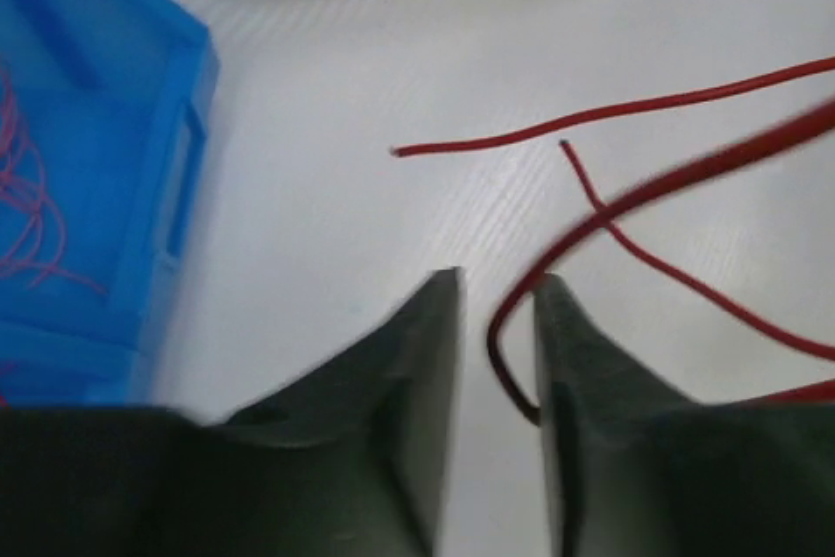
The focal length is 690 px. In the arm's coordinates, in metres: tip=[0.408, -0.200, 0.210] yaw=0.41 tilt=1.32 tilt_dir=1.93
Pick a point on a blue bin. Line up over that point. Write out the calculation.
Blue bin: pixel (114, 67)
Spot straight below the gripper: (437, 412)
Error right in the picture ≈ -0.165 m
Error up in the picture ≈ 0.152 m
Picture right, in the arm's axes = (cos(yaw), sin(yaw)) = (cos(0.41), sin(0.41)) = (0.917, 0.399)
Picture up, in the arm's axes = (-sin(yaw), cos(yaw)) = (-0.399, 0.917)
Move = error right × picture right + error up × picture up = -0.165 × (0.917, 0.399) + 0.152 × (-0.399, 0.917) = (-0.212, 0.074) m
Goal = tip + move = (0.408, -0.200) + (-0.212, 0.074) = (0.196, -0.126) m
Distance to move = √((-0.212)² + 0.074²) = 0.225 m
Lined up to begin with (within 0.02 m)? 0.225 ≥ 0.02, so no
